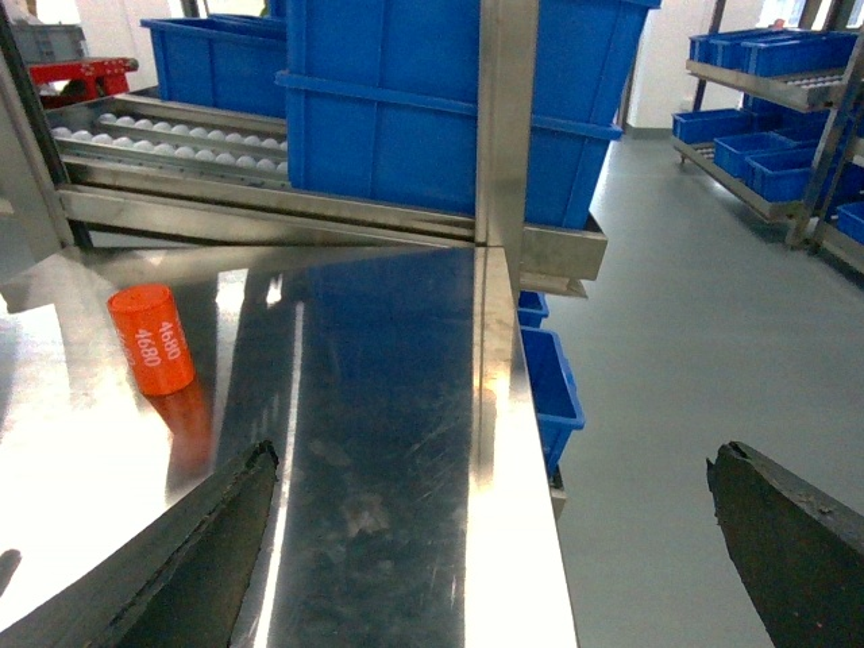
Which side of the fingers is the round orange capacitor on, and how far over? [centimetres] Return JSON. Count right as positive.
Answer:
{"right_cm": -24.3}
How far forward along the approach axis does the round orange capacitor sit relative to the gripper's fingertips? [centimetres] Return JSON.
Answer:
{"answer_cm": 28.9}
